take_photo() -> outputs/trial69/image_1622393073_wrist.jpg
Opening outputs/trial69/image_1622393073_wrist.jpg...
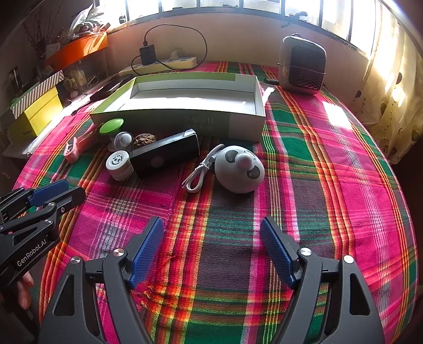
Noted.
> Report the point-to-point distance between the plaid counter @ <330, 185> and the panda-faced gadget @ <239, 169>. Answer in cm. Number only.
10.8
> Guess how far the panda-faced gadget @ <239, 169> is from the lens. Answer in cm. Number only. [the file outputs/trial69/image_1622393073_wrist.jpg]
13.3
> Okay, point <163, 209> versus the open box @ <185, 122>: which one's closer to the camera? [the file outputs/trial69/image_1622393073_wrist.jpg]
point <163, 209>
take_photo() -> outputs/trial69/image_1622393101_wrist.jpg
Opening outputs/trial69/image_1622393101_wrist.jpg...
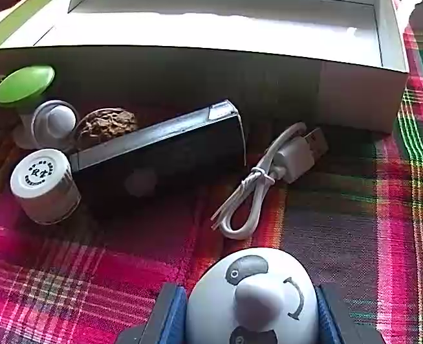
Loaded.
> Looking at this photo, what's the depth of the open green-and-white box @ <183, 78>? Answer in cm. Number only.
18.1
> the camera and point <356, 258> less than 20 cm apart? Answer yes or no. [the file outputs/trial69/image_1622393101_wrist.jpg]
Yes
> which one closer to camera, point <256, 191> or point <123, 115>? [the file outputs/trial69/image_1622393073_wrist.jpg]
point <256, 191>
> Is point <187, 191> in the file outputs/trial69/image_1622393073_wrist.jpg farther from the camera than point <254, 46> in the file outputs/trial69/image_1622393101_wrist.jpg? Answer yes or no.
No
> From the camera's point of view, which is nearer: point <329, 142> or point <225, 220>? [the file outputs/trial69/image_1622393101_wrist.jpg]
point <225, 220>
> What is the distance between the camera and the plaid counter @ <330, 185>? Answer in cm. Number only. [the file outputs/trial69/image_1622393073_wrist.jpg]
14.1
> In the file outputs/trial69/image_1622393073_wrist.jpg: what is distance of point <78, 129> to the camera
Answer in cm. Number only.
22.6
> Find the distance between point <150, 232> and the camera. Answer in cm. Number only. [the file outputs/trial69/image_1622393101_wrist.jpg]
15.0
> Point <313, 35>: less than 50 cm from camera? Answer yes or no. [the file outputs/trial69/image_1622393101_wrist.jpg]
Yes
